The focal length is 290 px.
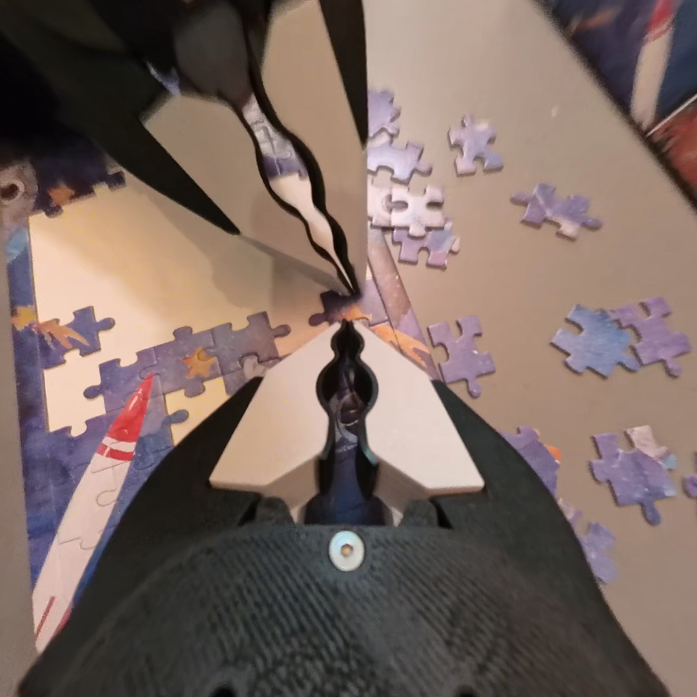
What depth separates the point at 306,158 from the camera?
116mm

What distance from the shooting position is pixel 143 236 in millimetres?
179

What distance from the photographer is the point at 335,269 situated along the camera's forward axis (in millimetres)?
139

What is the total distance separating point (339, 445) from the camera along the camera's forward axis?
5.81 inches

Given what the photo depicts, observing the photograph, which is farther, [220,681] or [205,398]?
[205,398]

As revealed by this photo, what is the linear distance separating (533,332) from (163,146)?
18.1 cm

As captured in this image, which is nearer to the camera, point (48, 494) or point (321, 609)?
point (321, 609)

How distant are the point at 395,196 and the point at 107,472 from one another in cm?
21.9

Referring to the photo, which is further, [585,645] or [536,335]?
[536,335]

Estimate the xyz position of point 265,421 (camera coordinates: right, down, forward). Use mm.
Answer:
(-22, 20, 79)

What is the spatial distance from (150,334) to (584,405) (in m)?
0.236

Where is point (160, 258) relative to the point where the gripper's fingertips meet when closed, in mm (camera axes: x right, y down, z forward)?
(-113, -40, 22)

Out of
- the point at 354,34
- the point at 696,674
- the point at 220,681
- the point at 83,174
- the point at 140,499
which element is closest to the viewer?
the point at 220,681

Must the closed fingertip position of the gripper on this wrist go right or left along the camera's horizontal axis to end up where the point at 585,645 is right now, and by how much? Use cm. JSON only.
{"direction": "right", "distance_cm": 3.2}

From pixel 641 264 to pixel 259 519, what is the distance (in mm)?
225

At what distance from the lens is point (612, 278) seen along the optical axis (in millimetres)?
163

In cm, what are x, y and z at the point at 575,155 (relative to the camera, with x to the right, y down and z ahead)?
(14.0, -11.9, 18.0)

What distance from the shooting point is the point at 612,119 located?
0.606 feet

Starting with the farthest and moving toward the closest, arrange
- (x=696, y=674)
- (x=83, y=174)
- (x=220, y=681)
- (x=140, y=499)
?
(x=83, y=174) > (x=696, y=674) > (x=140, y=499) > (x=220, y=681)

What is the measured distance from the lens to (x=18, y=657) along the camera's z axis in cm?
13.2

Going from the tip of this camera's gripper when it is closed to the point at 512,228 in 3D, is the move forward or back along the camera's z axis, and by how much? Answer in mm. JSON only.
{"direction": "forward", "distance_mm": 19}

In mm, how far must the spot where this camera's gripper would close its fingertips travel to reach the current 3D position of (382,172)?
102

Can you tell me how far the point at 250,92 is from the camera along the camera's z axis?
117 mm

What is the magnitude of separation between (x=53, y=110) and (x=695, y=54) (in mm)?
381

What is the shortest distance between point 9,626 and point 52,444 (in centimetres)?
8.0

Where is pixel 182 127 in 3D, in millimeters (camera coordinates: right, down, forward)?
(-53, -70, 93)

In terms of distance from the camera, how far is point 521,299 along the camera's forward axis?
16.2 centimetres
